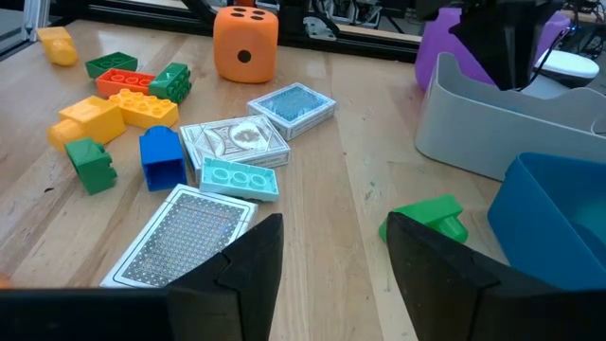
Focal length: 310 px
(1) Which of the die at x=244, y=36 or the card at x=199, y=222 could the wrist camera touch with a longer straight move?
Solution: the die
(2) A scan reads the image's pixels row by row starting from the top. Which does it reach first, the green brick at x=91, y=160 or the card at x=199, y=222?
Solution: the green brick
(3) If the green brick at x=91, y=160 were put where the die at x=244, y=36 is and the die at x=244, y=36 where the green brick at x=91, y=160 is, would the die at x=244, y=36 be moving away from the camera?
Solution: no
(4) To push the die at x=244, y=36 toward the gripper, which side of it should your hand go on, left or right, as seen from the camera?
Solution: left
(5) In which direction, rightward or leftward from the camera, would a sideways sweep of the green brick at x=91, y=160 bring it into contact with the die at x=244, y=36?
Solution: rightward
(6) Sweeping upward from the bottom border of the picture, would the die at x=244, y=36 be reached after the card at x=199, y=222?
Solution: yes
